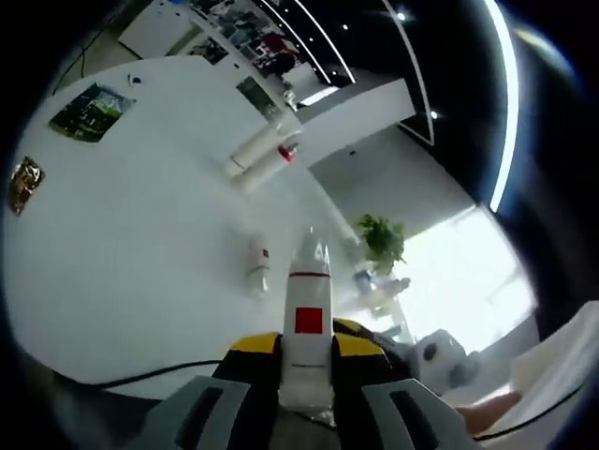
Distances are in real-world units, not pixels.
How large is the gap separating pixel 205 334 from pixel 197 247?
115mm

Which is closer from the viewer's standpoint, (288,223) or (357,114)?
(288,223)

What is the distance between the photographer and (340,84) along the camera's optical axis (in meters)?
3.967

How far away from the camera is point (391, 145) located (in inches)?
118.40

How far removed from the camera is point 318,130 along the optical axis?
2398 millimetres

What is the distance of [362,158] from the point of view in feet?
10.369

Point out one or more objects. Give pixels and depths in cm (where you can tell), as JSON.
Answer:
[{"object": "small brown packet", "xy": [24, 182]}, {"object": "potted plant", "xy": [380, 233], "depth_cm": 109.0}, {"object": "round white table", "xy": [122, 225]}, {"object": "red square label", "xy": [306, 323], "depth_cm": 10.2}, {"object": "green packet", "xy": [90, 99]}]

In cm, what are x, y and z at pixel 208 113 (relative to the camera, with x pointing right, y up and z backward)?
(-27.4, 35.7, -40.1)

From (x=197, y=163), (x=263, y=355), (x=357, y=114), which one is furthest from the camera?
(x=357, y=114)

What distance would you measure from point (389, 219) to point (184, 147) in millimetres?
2679

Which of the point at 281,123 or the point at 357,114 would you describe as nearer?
the point at 281,123

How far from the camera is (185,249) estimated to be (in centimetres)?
22.1

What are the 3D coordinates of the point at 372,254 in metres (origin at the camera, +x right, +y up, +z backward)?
(0.366, -0.055, -1.086)

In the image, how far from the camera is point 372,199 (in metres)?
2.817

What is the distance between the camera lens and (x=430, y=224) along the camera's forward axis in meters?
2.277

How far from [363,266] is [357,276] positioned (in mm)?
116

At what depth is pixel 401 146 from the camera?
2909 millimetres

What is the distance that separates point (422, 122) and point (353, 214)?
209.7 centimetres
